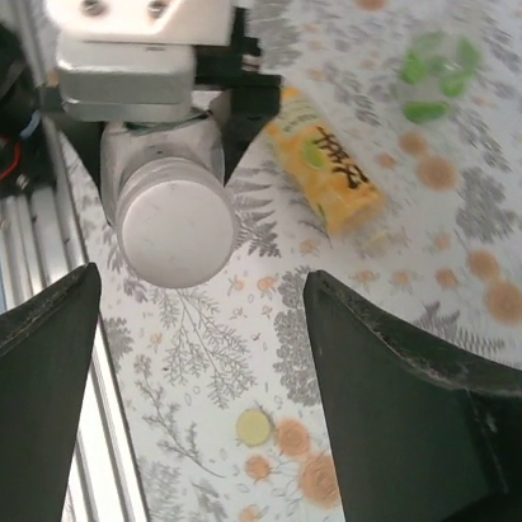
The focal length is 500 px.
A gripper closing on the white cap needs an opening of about 0.037 meters.
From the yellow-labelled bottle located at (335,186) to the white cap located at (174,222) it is 0.337 meters.
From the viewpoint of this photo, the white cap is 0.159 meters away.
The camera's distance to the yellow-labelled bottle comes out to 0.468 meters.
